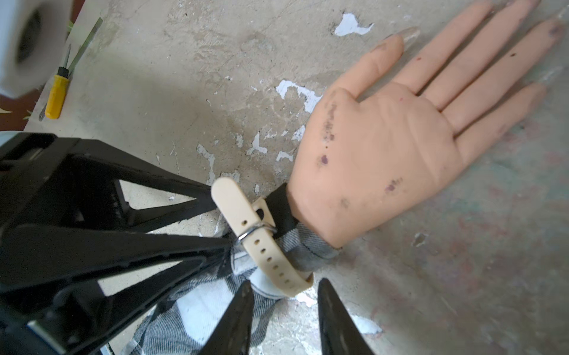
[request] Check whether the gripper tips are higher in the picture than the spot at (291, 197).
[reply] no
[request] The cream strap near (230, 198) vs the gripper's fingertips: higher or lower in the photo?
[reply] higher
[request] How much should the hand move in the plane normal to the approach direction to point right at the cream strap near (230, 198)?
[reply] left: 27 mm, up: 34 mm
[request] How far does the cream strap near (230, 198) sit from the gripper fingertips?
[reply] 49 mm
